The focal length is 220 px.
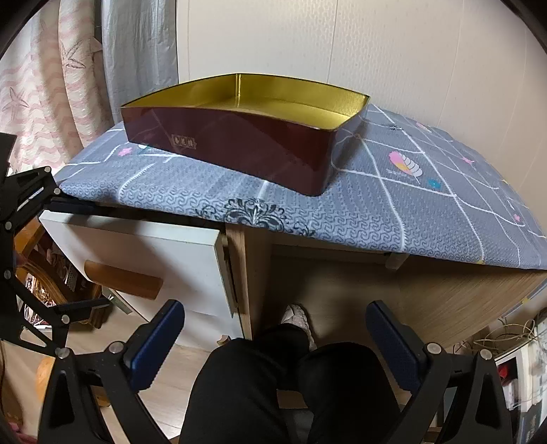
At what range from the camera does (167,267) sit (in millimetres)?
179

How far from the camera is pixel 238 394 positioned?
24.3cm

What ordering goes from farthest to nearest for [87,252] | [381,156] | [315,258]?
[315,258], [381,156], [87,252]

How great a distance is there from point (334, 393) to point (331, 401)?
0.050 ft

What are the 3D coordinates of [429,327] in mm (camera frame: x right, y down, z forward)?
(634, 412, 628)

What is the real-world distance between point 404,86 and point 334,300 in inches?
33.64

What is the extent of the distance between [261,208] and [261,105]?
0.305 meters

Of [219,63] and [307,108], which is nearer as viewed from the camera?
[307,108]

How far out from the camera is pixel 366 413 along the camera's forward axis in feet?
0.666

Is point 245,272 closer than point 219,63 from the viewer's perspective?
Yes

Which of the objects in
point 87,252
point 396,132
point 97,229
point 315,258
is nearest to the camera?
point 97,229

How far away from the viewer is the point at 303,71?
49.5 cm

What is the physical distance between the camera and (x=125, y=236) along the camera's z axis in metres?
0.150

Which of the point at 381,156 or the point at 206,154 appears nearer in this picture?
the point at 206,154

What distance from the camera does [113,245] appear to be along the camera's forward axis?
6.39 inches

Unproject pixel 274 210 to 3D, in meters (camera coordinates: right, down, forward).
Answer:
(0.001, -0.008, 0.144)

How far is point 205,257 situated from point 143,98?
263 mm

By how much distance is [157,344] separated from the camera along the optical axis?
69 millimetres

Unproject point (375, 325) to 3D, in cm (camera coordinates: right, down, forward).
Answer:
(5.0, 4.9, 8.8)

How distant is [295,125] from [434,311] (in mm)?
914

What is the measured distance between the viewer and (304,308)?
2.716 ft

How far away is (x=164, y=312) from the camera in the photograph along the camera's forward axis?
0.084 metres

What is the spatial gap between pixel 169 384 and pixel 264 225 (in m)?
0.813
